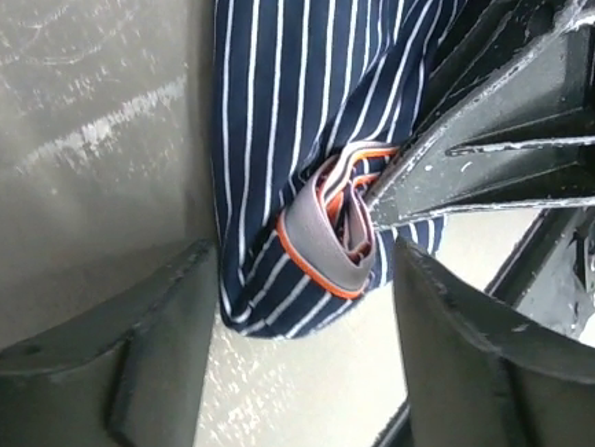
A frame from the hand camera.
Operator: How far does the spot at pixel x=206, y=257 lie from the point of view of this shot, in inches?
Robot: It's about 5.4 in away.
Operator: How far does the spot at pixel x=440, y=363 lie from the point of view of this shot, in inches?
Robot: It's about 3.8 in away.
Operator: How far does the spot at pixel x=186, y=146 lie from the point of view of this shot, in inches?
Robot: It's about 5.6 in away.
Operator: How far does the spot at pixel x=114, y=132 lie from the point of view of this shot, in inches?
Robot: It's about 5.0 in away.
